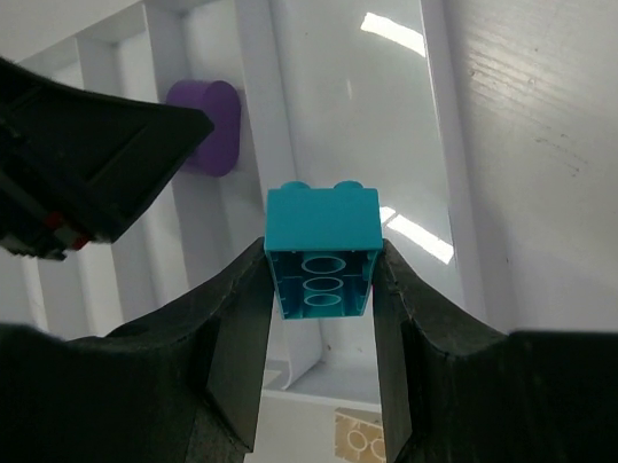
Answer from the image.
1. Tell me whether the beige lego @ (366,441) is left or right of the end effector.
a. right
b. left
a
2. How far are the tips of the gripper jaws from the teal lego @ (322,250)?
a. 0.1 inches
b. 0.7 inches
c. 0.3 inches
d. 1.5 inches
b
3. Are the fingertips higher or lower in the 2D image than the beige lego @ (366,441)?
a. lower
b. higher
b
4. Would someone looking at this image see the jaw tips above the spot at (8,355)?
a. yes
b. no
a
